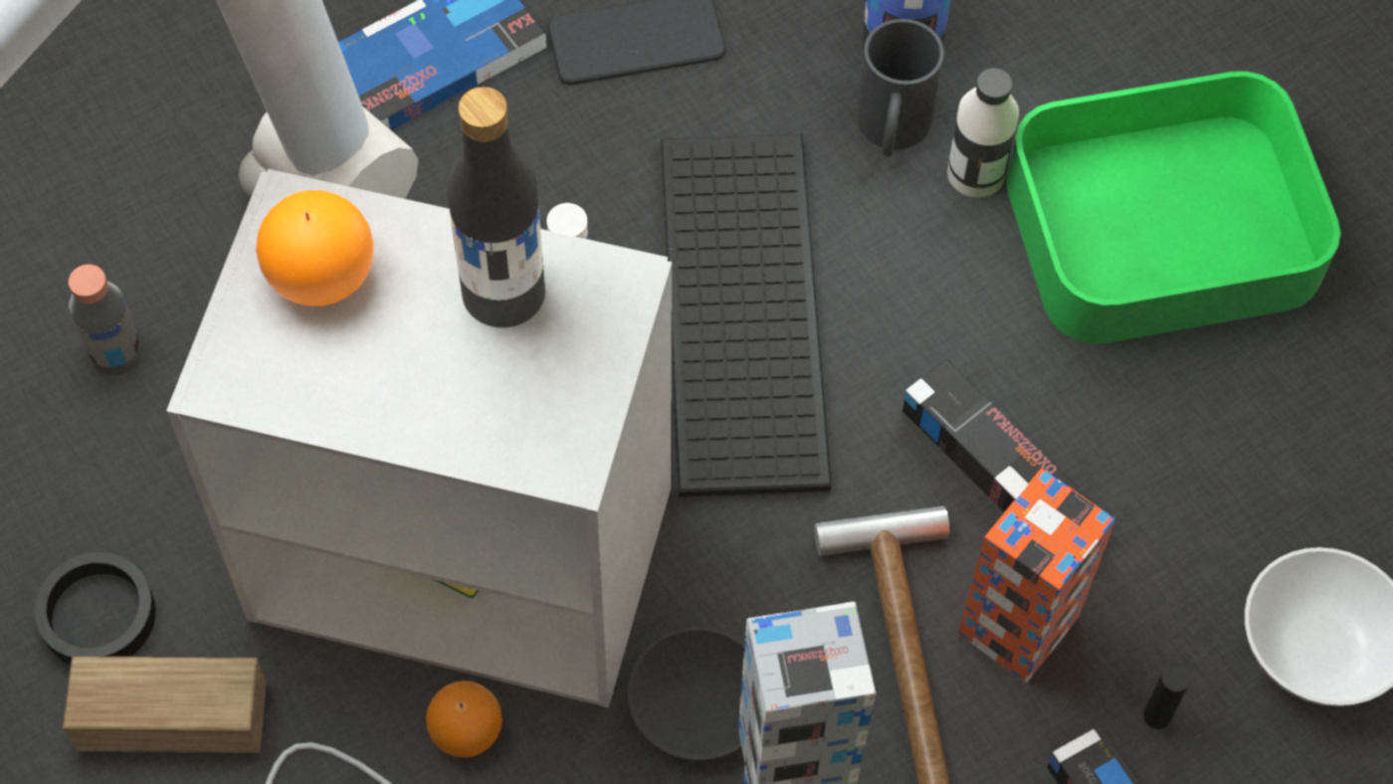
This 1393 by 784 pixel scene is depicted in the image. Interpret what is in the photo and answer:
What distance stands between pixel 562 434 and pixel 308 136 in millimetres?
380

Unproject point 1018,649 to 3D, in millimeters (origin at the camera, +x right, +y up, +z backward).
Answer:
(259, -207, -1994)

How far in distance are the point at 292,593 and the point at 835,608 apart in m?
0.623

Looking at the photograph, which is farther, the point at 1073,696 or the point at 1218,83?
the point at 1218,83

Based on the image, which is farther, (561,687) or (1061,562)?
(561,687)

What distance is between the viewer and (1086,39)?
2.338m

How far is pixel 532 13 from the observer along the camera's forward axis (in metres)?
2.345

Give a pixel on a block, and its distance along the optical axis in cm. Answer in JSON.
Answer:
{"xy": [165, 704], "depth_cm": 195.8}

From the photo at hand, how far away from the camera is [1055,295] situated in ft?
7.093

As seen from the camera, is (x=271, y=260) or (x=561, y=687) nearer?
(x=271, y=260)

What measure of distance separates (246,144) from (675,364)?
45.9 centimetres

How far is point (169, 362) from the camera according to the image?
2164mm

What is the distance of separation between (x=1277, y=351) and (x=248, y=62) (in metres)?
0.933

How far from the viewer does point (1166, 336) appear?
218.8 centimetres

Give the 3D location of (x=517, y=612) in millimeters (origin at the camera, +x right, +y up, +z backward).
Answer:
(-148, -182, -2049)

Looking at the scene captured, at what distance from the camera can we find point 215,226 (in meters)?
2.230

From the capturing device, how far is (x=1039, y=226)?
7.111 feet

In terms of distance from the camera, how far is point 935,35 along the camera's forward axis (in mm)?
2210
